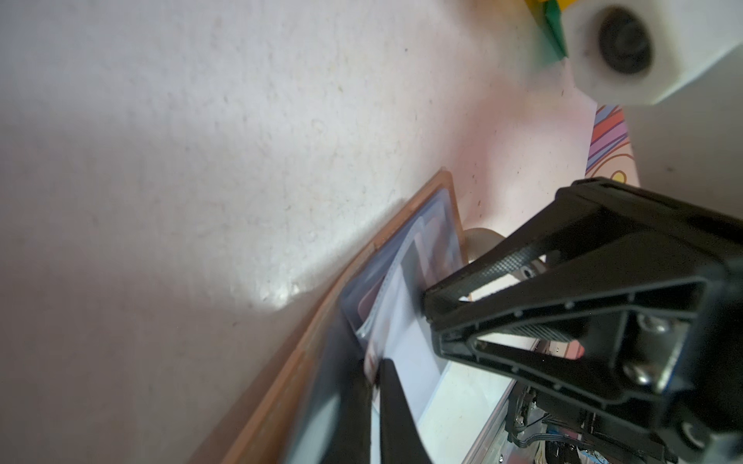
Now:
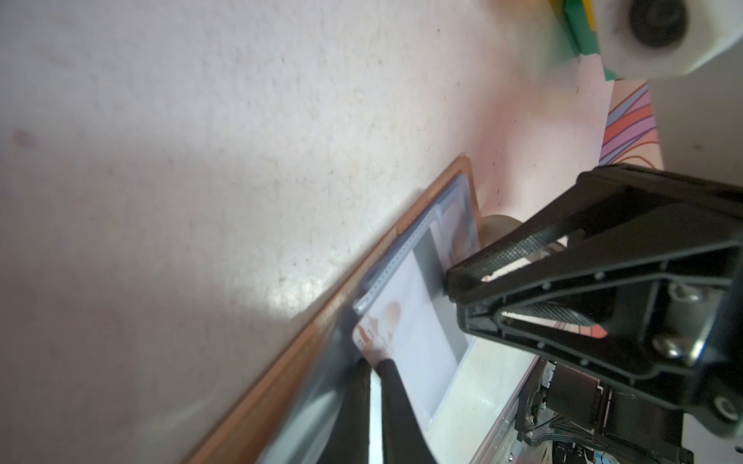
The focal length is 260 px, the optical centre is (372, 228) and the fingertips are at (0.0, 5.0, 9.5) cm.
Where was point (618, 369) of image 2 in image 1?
[589, 393]
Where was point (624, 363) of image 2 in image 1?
[596, 388]
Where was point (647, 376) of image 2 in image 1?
[618, 402]
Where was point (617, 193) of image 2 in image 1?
[591, 214]
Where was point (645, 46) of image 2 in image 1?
[615, 71]
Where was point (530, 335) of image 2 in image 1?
[504, 359]
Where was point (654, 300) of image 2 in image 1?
[624, 328]
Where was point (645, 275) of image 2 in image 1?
[613, 306]
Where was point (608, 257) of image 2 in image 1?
[577, 288]
